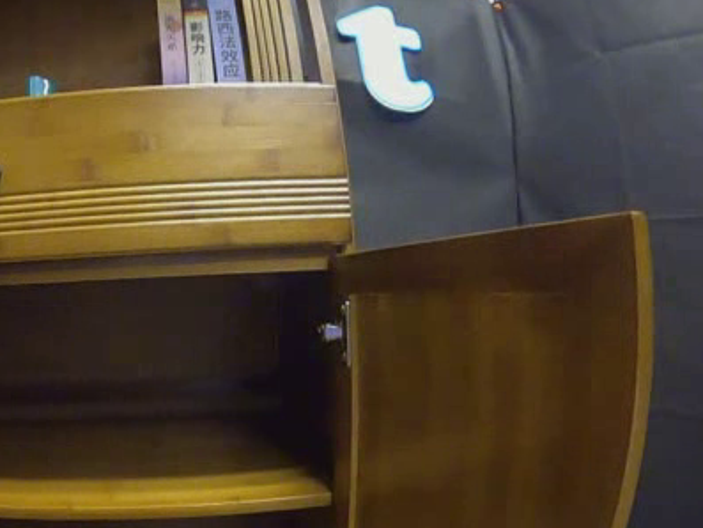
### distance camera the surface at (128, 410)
Roughly 29.8 in from the viewpoint.

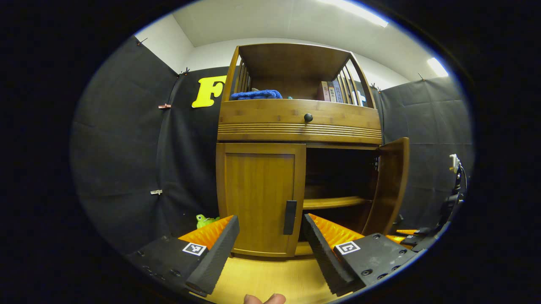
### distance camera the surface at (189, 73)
Roughly 33.9 in from the viewpoint.

